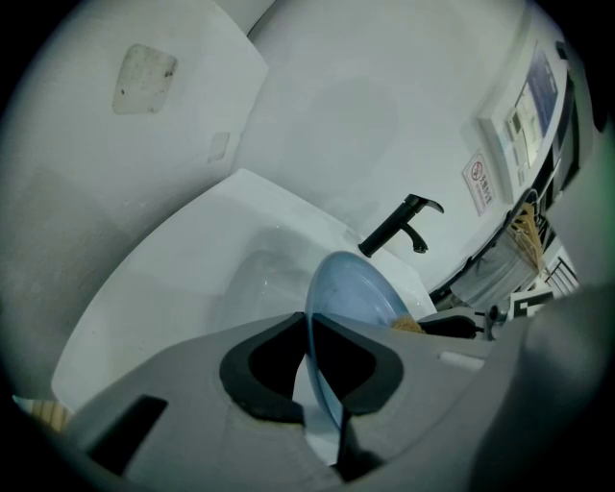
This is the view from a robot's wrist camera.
Q1. What's the z-distance of point [321, 112] from the camera?
A1. 246 millimetres.

Q2. Depth of point [294, 308] from the viewer?
A2. 257 millimetres.

Q3. Measure how far point [321, 112] and point [256, 144] are from each other.
A3. 161 millimetres.

Q4. I'd like to know which is nearer the camera: point [272, 303] or point [309, 156].
A4. Point [272, 303].

Q5. From where the camera stands, is point [225, 228] or point [256, 144] closer?
A5. Point [225, 228].

Q6. Depth estimate for point [316, 140], please.
A6. 284 millimetres.

